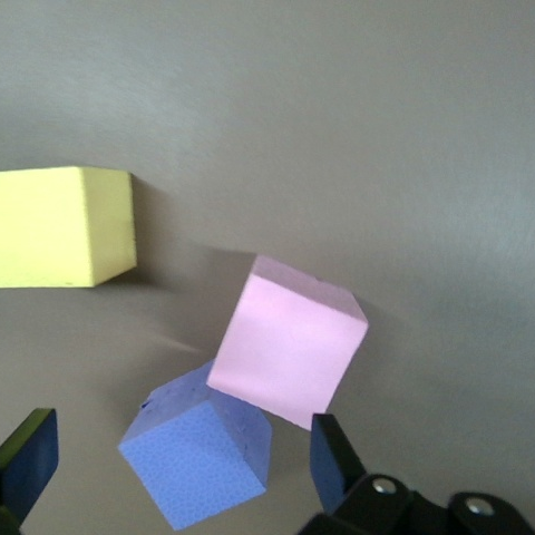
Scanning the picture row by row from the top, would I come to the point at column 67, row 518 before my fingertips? No
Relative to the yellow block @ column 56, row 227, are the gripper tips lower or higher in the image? Lower
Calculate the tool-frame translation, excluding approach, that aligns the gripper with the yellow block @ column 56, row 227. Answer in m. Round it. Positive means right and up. (-0.07, 0.08)
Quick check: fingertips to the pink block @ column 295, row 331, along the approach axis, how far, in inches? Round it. 2
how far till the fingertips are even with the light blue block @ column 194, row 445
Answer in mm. 58
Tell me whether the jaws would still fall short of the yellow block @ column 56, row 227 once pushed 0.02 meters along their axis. Yes
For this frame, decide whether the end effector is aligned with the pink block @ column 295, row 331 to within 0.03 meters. No
